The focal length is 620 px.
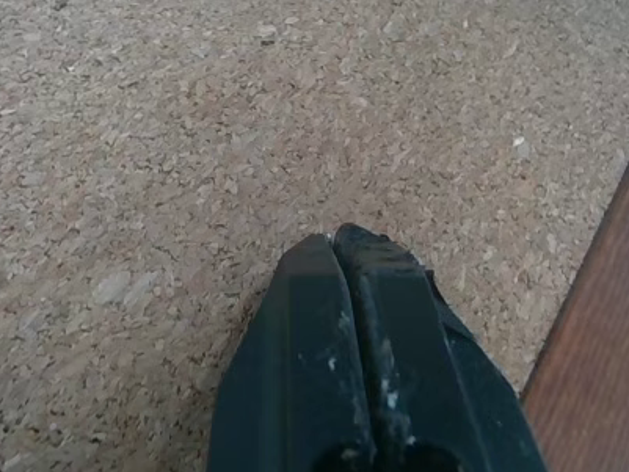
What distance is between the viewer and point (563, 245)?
11.7cm

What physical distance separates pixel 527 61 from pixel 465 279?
6.1 cm

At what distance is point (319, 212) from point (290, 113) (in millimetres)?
23

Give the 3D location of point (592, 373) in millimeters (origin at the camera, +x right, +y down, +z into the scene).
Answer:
(45, 22, 104)

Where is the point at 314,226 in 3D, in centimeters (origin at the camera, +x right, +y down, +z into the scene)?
(0.0, -0.2, 10.9)

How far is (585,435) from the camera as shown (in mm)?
99

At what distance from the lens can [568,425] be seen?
0.099 m

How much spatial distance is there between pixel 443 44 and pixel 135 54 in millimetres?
67

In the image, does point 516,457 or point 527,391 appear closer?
point 516,457

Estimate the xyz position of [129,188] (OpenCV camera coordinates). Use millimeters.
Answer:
(-32, -8, 106)

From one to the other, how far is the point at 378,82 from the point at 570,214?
46mm

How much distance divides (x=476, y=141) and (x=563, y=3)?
5.7 cm

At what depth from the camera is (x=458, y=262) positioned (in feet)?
0.365

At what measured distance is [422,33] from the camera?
0.459ft

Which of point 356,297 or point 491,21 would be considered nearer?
point 356,297

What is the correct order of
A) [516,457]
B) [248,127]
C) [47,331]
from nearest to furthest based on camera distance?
[516,457]
[47,331]
[248,127]

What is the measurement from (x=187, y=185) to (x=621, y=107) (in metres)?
0.098

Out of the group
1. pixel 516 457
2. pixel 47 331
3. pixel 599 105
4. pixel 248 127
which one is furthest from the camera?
pixel 599 105

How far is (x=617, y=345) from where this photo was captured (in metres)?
0.108

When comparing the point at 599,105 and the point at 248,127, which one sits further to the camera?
the point at 599,105

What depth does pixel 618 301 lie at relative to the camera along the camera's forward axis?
11.2 cm

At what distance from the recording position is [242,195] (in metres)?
0.110

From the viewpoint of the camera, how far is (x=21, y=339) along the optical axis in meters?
0.091
